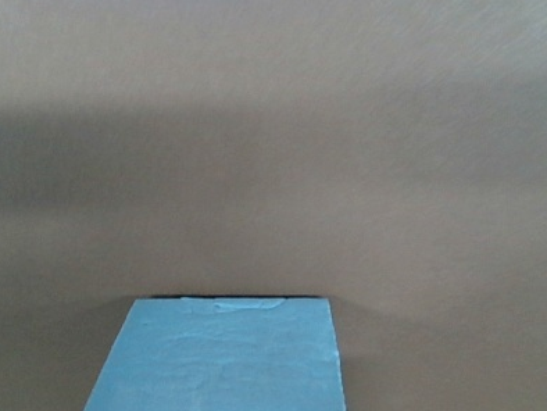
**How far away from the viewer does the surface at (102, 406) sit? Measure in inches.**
4.5

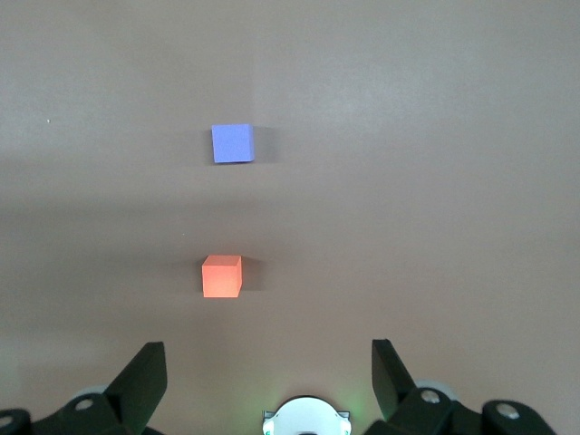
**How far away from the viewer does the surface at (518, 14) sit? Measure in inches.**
22.4

